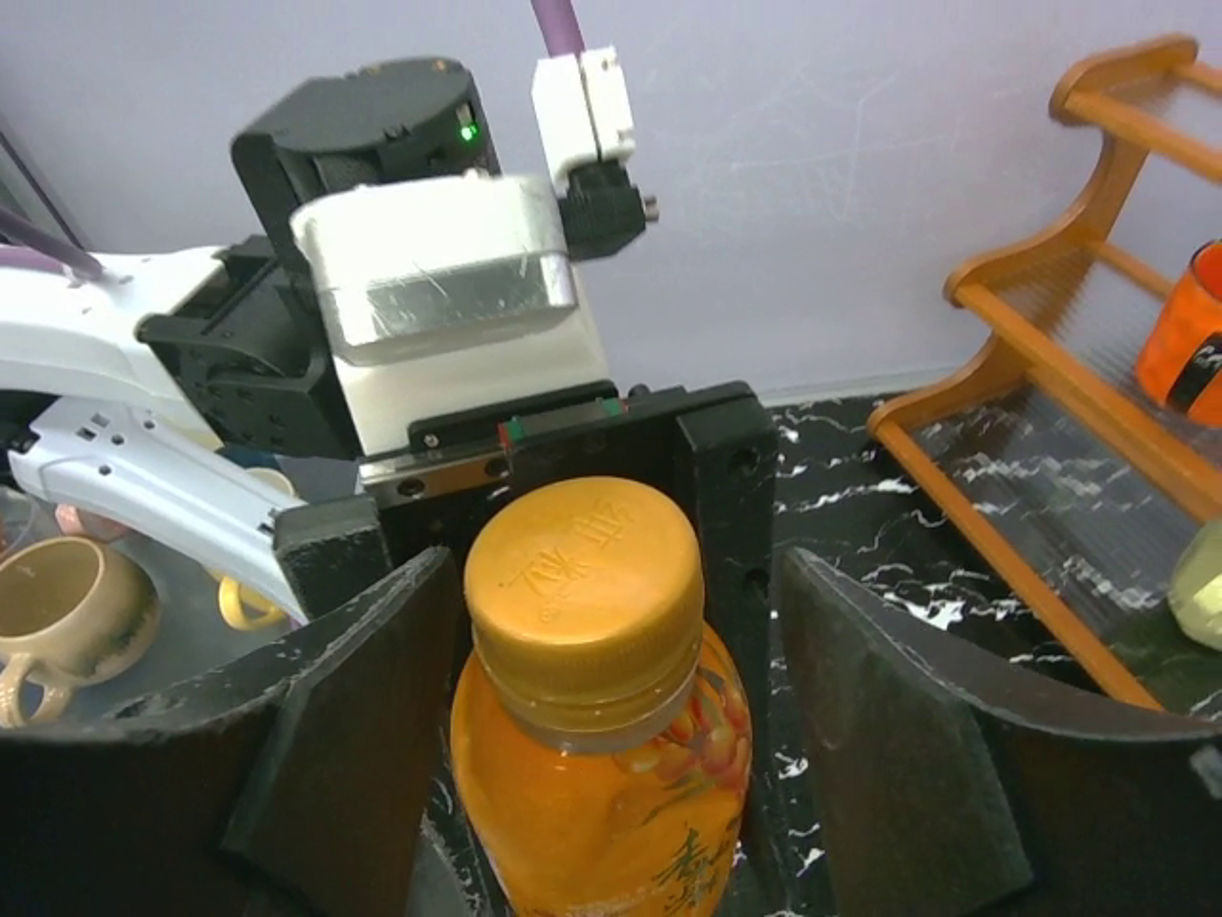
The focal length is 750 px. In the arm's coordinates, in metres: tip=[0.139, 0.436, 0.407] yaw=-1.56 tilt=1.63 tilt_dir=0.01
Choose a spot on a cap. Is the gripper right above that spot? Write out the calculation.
Cap: at (583, 583)
Where the gripper would land: (609, 564)
Offset right in the image ≈ -0.002 m
Offset up in the image ≈ -0.022 m
Image right, in the arm's axes = (cos(yaw), sin(yaw)) = (cos(-1.56), sin(-1.56)) = (0.011, -1.000)
Image up, in the arm's axes = (-sin(yaw), cos(yaw)) = (1.000, 0.011)
Move = offset right × image right + offset up × image up = -0.002 × (0.011, -1.000) + (-0.022) × (1.000, 0.011) = (-0.022, 0.002) m
Goal = tip + move = (0.139, 0.436) + (-0.022, 0.002) = (0.117, 0.438) m
Distance to move = √((-0.022)² + 0.002²) = 0.022 m
Lined up (within 0.02 m)? 0.022 ≥ 0.02, so no
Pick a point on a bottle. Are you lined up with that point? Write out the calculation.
Bottle: at (600, 725)
Where the gripper would land: (609, 564)
Offset right in the image ≈ -0.001 m
Offset up in the image ≈ -0.036 m
Image right, in the arm's axes = (cos(yaw), sin(yaw)) = (cos(-1.56), sin(-1.56)) = (0.011, -1.000)
Image up, in the arm's axes = (-sin(yaw), cos(yaw)) = (1.000, 0.011)
Move = offset right × image right + offset up × image up = -0.001 × (0.011, -1.000) + (-0.036) × (1.000, 0.011) = (-0.036, 0.001) m
Goal = tip + move = (0.139, 0.436) + (-0.036, 0.001) = (0.103, 0.437) m
Distance to move = √((-0.036)² + 0.001²) = 0.036 m
Lined up (within 0.02 m)? 0.036 ≥ 0.02, so no
